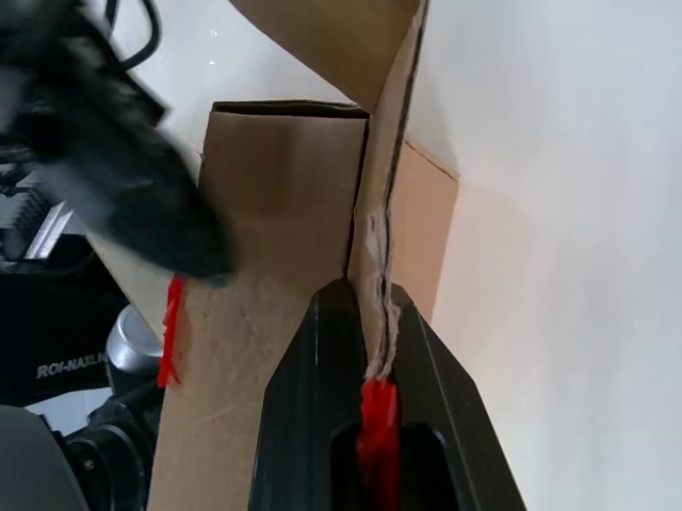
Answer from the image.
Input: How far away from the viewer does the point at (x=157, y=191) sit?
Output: Estimated at 11.0 cm.
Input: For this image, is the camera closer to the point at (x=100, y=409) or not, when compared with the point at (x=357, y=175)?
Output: no
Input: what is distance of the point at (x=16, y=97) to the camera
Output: 10.8 cm or so.
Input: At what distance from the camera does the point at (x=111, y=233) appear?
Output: It's 11.4 cm away.
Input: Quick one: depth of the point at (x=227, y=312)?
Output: Roughly 12.4 cm.
